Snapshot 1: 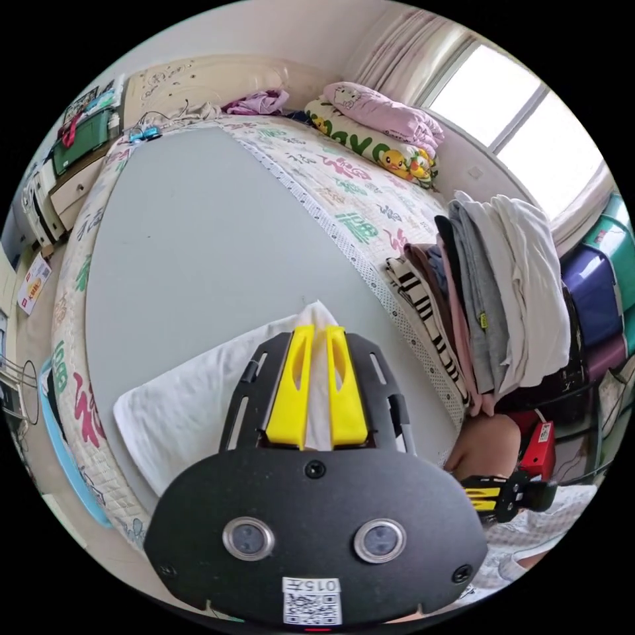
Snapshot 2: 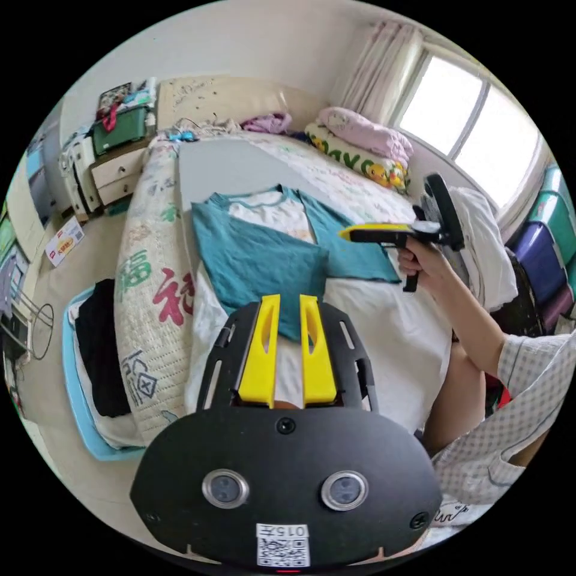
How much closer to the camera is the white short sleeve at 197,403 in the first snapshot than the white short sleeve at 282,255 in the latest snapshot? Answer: 12.9 cm.
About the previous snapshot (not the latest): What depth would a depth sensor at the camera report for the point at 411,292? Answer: Roughly 34.1 cm.
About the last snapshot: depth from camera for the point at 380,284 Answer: Roughly 31.8 cm.
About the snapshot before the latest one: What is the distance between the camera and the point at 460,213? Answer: Roughly 23.8 cm.
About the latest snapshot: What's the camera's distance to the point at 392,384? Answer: Roughly 21.0 cm.
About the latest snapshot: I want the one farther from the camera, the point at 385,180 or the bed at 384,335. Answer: The point at 385,180.
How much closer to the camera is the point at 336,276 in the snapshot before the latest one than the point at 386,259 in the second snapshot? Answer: 7.5 cm.
